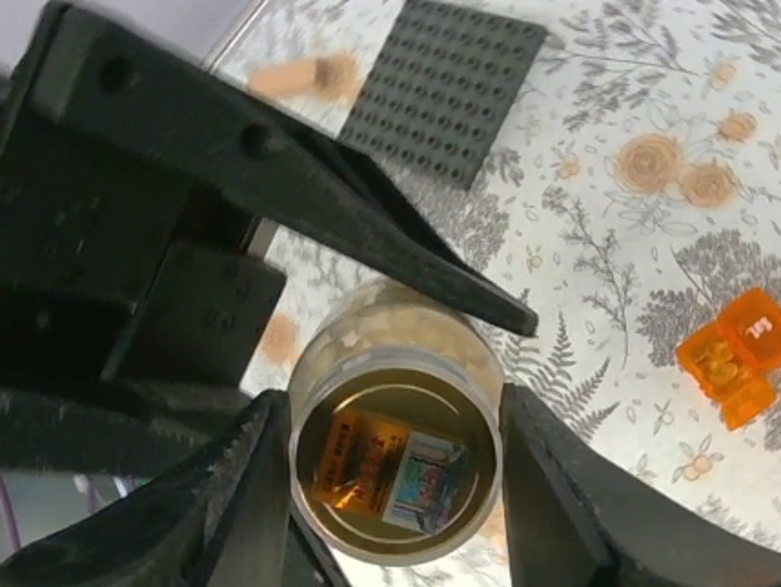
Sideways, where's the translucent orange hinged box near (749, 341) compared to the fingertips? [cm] 18.8 cm right
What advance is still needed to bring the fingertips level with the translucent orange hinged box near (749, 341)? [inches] 6.8 in
